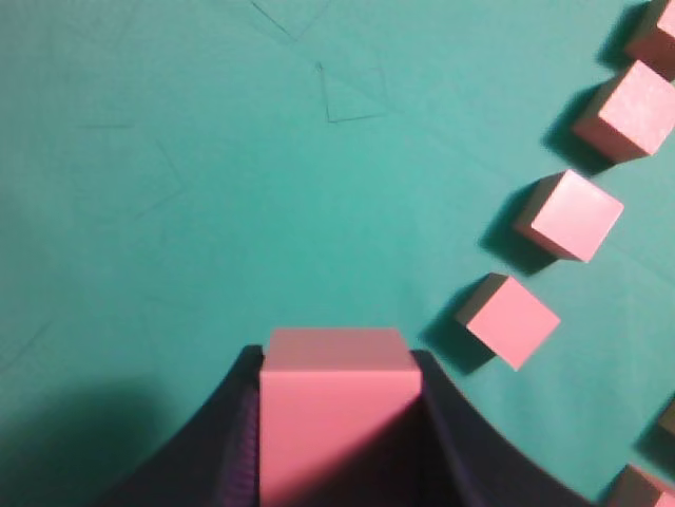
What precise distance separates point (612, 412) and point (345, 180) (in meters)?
0.176

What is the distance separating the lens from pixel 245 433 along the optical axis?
86 millimetres

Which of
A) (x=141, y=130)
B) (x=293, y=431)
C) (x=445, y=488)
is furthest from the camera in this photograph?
(x=141, y=130)

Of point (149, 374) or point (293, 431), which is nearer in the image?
point (293, 431)

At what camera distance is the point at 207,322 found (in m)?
0.262

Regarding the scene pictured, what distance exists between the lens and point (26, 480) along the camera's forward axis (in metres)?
0.263

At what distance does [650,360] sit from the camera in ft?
0.847

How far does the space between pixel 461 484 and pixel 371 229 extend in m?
0.194

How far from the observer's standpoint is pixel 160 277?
262 millimetres

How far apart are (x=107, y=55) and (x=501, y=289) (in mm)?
222

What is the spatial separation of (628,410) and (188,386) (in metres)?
0.220

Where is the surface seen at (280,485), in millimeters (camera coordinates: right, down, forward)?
(-11, 48, 99)

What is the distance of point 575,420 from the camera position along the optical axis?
259 mm

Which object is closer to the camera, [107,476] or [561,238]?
[561,238]

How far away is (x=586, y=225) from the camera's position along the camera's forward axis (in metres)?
0.229

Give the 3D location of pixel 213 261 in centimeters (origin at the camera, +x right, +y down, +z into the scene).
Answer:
(-6.4, 1.4, 26.2)

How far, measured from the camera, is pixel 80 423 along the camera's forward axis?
0.263 meters

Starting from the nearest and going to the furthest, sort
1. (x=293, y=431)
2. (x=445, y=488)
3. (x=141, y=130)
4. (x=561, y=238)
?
(x=445, y=488)
(x=293, y=431)
(x=561, y=238)
(x=141, y=130)

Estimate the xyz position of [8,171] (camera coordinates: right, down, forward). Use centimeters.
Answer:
(-16.5, -3.1, 26.0)

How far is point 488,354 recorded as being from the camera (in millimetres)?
260

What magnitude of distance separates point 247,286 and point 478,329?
11.4 centimetres

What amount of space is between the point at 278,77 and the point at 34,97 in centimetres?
12.3

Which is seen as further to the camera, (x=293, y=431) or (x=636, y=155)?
(x=636, y=155)
